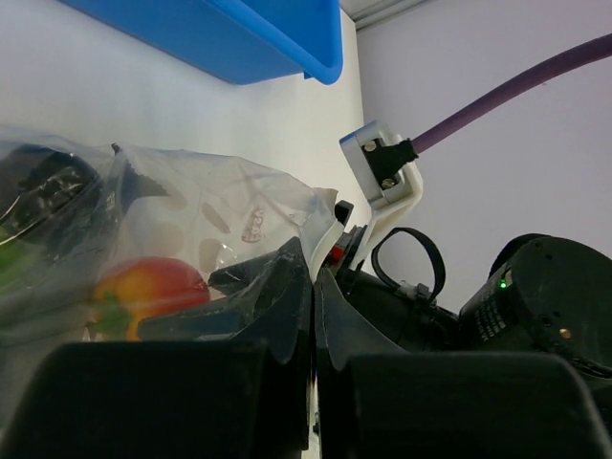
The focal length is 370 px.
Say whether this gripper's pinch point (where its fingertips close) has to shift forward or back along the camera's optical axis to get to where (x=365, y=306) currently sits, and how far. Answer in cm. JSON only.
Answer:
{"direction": "forward", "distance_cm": 4.8}

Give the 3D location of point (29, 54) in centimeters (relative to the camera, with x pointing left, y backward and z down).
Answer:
(20.6, -27.1, -12.8)

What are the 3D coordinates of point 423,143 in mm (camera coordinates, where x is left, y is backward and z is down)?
(-52, -172, -40)

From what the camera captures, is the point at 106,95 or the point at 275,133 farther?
the point at 275,133

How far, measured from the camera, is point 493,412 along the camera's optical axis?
0.030 meters

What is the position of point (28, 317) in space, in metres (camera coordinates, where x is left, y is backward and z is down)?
(0.183, -0.239, 0.057)

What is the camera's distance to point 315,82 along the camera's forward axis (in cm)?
61.2

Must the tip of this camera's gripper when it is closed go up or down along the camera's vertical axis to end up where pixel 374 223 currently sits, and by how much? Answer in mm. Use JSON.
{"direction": "up", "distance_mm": 23}

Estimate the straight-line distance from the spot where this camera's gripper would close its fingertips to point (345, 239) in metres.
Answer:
0.049

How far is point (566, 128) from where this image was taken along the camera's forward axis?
0.599 meters

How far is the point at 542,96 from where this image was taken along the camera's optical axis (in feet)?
2.032

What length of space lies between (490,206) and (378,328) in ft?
1.807

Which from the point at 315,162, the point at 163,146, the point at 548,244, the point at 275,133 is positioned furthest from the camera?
the point at 315,162

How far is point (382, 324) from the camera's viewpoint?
193 millimetres

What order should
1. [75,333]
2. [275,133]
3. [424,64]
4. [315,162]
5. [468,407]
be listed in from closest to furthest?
[468,407] → [75,333] → [275,133] → [315,162] → [424,64]

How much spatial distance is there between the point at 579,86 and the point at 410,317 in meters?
0.612

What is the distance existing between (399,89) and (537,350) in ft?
2.331

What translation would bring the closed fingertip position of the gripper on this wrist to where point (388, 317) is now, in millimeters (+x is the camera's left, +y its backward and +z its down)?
(-40, -46, 27)

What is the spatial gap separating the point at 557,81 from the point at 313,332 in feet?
2.341

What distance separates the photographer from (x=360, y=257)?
7.46 inches

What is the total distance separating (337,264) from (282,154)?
35.6 cm

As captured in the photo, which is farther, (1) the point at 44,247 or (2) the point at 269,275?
(1) the point at 44,247

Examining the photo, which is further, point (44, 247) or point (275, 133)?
point (275, 133)

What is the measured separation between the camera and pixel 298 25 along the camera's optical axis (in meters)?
0.426

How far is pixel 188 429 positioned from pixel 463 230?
709 millimetres

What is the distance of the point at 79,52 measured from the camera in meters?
0.301

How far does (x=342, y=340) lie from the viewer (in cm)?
7.8
